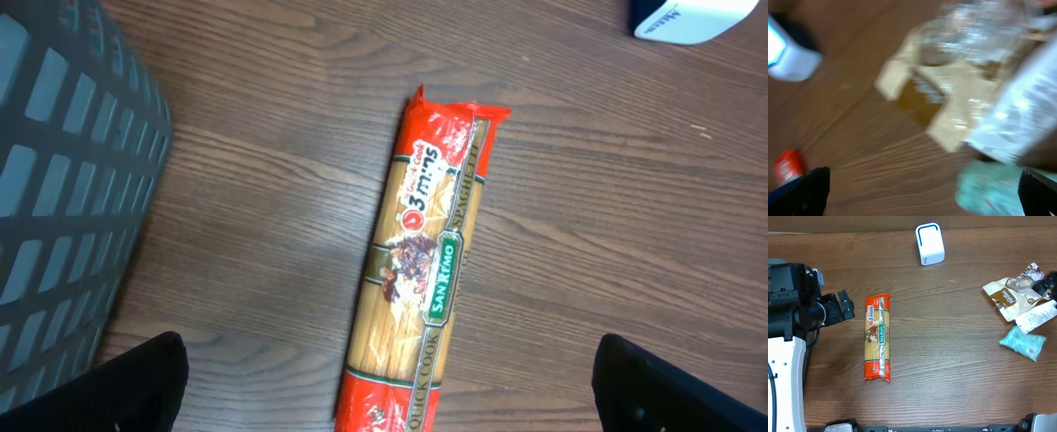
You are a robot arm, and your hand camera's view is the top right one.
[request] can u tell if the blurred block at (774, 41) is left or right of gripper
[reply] left
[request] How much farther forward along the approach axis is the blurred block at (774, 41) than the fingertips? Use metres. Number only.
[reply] 0.306
